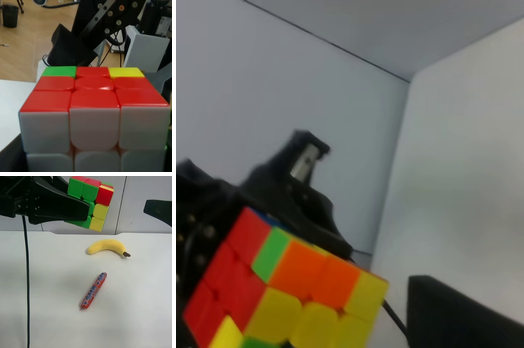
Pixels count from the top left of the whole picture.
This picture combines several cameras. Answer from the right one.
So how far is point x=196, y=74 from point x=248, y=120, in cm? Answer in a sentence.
The Euclidean distance from point x=196, y=74 to point x=248, y=120 measures 12 centimeters.
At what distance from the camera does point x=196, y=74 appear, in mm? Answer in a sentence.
The camera is separated from point x=196, y=74 by 854 millimeters.
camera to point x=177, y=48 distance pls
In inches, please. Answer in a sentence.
The camera is separated from point x=177, y=48 by 33 inches.
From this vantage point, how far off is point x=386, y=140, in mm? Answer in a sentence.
Relative to the camera, point x=386, y=140 sits at a depth of 1026 millimeters.
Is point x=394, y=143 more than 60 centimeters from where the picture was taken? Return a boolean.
true
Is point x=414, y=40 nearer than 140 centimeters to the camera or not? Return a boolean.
true
